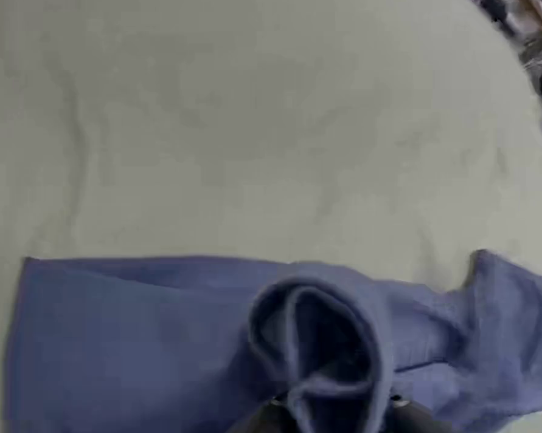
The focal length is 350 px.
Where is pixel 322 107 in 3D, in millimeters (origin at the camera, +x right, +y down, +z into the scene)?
(38, -84, 257)

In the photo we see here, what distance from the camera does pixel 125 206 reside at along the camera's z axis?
0.163 m

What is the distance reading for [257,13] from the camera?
26.3cm

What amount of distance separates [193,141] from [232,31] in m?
0.109

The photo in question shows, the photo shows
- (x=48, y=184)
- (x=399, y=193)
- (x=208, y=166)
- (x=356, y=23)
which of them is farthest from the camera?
(x=356, y=23)

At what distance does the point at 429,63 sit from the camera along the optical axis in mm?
403

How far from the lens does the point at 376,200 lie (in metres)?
0.249

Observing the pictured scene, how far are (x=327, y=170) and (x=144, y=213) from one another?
0.414 feet

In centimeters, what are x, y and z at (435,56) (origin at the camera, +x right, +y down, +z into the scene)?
(22.8, -23.7, 42.8)

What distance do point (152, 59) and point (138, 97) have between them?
3.3 centimetres

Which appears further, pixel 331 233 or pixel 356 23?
pixel 356 23

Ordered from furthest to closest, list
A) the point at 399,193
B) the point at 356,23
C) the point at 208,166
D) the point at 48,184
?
the point at 356,23 → the point at 399,193 → the point at 208,166 → the point at 48,184

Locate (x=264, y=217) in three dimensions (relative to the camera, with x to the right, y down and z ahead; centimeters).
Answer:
(-0.4, 0.0, 19.8)

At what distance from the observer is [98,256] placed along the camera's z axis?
0.488 ft

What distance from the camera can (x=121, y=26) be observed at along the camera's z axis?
0.196 meters

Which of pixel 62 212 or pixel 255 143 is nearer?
pixel 62 212

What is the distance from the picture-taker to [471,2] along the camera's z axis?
83.6cm

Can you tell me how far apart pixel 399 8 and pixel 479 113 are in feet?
0.655

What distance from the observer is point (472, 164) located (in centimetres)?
35.6

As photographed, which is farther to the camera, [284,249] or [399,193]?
[399,193]

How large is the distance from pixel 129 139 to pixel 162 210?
0.143 feet

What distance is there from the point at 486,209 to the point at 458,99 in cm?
17.2

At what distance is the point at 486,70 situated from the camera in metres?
0.556
